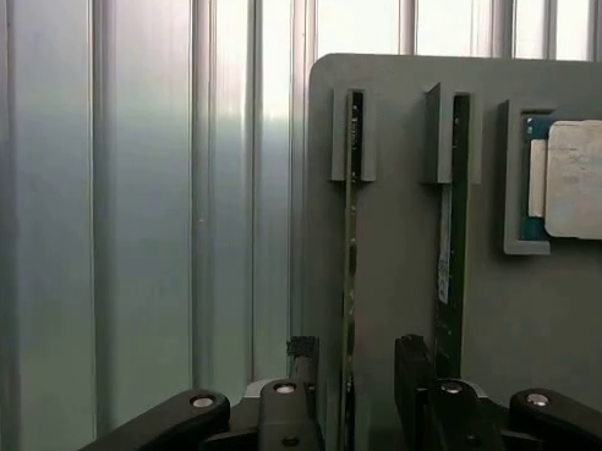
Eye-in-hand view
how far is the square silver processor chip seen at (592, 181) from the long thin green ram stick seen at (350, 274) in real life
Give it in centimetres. 9.5 cm
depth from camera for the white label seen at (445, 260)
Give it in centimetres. 17.4 cm
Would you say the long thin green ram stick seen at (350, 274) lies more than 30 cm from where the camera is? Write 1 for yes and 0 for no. 0
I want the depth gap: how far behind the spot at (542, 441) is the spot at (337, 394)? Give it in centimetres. 9.9 cm
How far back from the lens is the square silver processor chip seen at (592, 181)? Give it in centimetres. 16.7 cm
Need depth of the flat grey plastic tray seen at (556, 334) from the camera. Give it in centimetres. 18.6 cm
